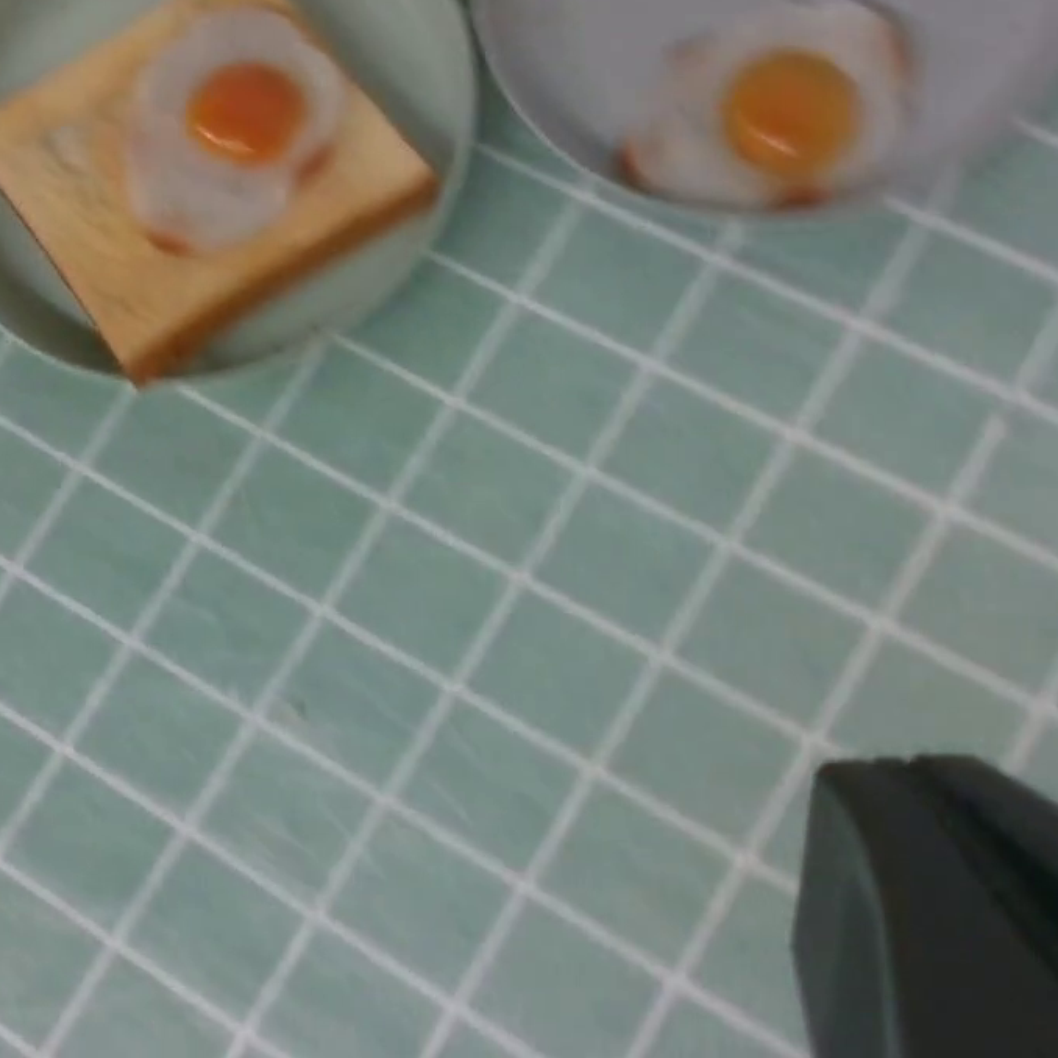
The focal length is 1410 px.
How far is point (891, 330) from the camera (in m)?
0.434
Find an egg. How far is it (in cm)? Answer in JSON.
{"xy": [237, 97], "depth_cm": 45.5}
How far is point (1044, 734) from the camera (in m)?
0.399
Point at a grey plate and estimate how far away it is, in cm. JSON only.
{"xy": [584, 3], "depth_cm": 47.2}
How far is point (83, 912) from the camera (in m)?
0.435
